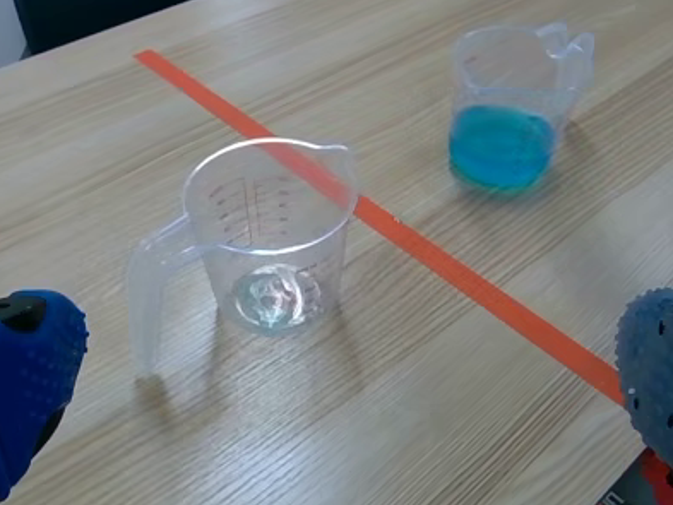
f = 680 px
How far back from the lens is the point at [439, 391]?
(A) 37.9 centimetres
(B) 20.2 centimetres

A

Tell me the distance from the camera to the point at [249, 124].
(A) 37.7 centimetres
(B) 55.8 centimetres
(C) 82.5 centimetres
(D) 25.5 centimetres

B

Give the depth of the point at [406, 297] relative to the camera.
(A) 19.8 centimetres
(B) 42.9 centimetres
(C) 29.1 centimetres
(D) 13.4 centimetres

B

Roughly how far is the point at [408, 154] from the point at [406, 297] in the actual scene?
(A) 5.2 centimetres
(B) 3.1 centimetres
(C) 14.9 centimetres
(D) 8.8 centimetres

C

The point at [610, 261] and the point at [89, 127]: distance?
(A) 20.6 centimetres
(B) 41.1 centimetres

B

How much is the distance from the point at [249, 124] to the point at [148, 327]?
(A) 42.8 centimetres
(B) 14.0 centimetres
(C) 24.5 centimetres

C

